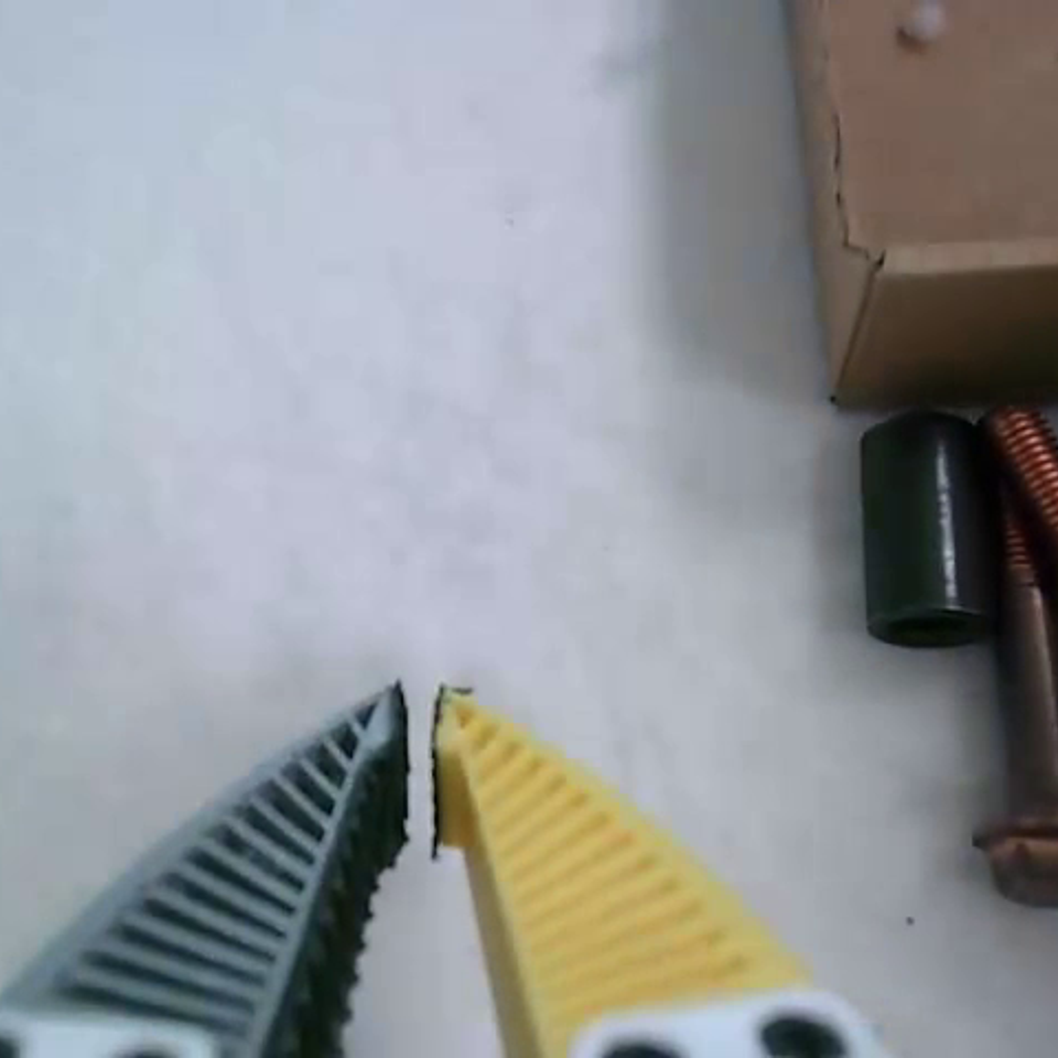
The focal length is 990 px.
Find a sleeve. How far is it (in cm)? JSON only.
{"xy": [922, 532], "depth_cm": 17.3}
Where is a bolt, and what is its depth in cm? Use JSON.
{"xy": [1056, 660], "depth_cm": 16.3}
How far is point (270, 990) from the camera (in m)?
0.082
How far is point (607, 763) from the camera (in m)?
0.178
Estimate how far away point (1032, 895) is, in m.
0.153
